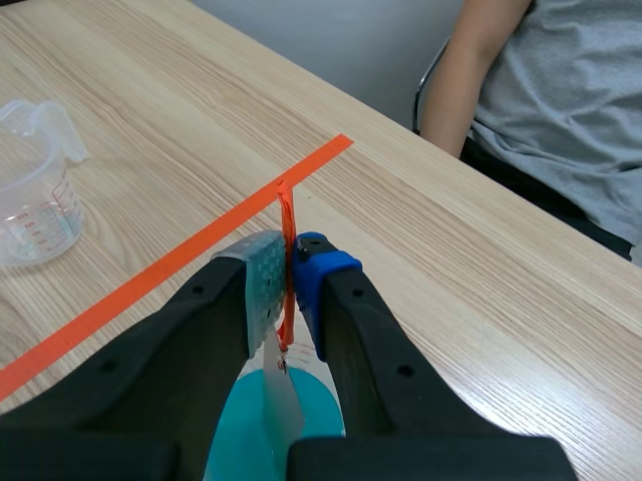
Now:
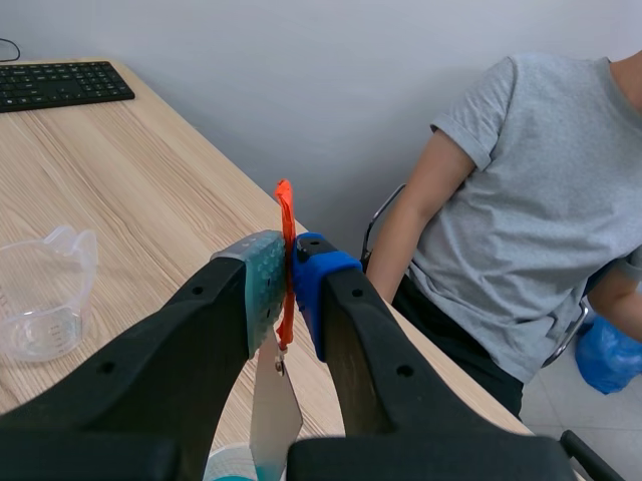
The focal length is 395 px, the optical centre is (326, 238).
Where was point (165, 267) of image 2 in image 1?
[168, 149]
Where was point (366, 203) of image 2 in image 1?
[409, 75]
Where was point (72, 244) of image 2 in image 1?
[32, 118]
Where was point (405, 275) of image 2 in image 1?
[468, 137]
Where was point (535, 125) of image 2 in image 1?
out of view
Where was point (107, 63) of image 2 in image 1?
out of view
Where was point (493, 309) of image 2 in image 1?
[587, 157]
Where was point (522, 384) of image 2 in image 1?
[630, 245]
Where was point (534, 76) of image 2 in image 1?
out of view
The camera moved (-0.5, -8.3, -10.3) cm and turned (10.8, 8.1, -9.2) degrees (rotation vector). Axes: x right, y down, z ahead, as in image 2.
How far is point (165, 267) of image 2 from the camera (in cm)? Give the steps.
In image 1: (168, 149)
Lens distortion: small
Corrected for the turn = (168, 149) rotated by (-10.8, -8.1, 9.2) degrees = (117, 192)
Disparity in y = 192 − 267 = -75 px
Pixels from centre = 192 − 238 = -46 px
Depth = (focal length × move down − pixels from centre × move ahead) / disparity = (395 × (-8.3) − (-46) × (-10.3)) / (-75) = (-3278.5 − 473.8) / (-75) = -3752.3 / (-75) = 50.0 cm
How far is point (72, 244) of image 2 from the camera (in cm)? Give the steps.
In image 1: (32, 118)
Lens distortion: small
Corrected for the turn = (32, 118) rotated by (-10.8, -8.1, 9.2) degrees = (-26, 134)
Disparity in y = 134 − 244 = -110 px
Pixels from centre = 134 − 238 = -104 px
Depth = (focal length × move down − pixels from centre × move ahead) / disparity = (395 × (-8.3) − (-104) × (-10.3)) / (-110) = (-3278.5 − 1071.2) / (-110) = -4349.7 / (-110) = 39.5 cm
